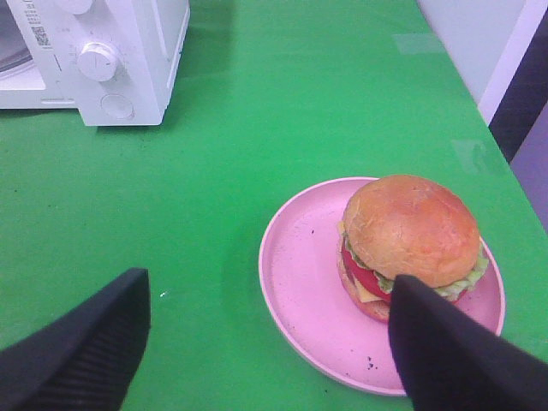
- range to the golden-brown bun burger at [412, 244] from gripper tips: 7.8 in
